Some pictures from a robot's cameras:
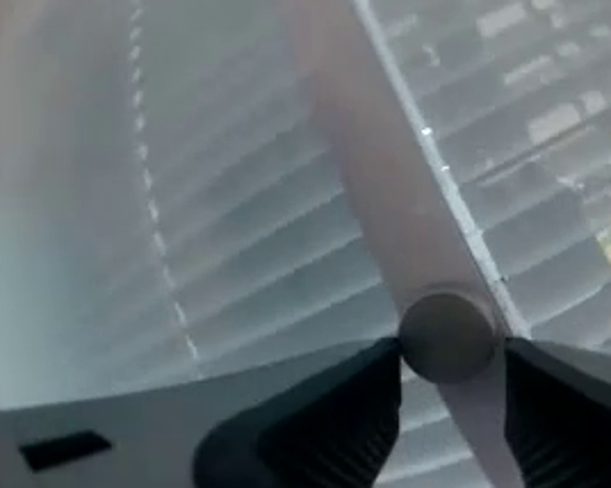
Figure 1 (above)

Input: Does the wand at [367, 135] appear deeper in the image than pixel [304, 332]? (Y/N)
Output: N
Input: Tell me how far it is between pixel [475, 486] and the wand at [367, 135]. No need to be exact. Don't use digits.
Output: seventeen centimetres
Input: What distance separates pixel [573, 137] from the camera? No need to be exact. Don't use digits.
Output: eleven centimetres
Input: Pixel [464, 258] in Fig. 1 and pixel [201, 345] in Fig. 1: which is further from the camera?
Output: pixel [201, 345] in Fig. 1
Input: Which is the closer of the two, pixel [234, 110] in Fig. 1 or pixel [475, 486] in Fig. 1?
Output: pixel [475, 486] in Fig. 1
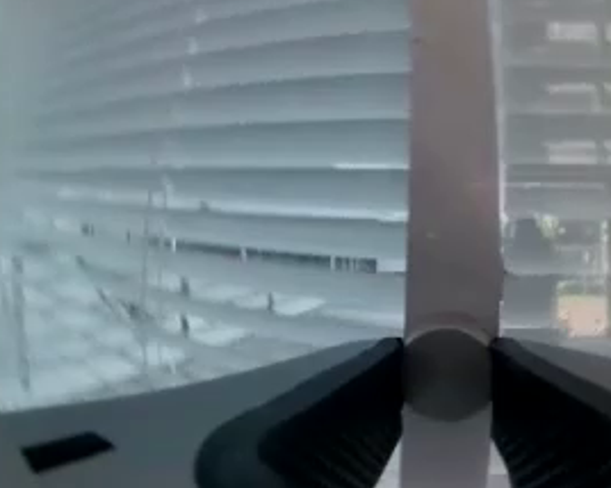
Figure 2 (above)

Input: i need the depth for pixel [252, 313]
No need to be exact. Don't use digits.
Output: eighteen centimetres
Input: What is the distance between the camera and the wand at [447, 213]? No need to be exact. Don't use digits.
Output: ten centimetres
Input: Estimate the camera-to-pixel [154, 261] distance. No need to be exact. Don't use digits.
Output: twenty-two centimetres
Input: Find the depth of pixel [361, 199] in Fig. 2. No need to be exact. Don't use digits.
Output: fifteen centimetres
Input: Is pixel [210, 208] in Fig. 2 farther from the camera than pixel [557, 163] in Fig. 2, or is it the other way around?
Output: pixel [210, 208] in Fig. 2
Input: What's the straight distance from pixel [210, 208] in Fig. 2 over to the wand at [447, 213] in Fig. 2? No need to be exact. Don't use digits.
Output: thirteen centimetres
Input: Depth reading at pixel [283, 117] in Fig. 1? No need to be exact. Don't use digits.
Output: nineteen centimetres
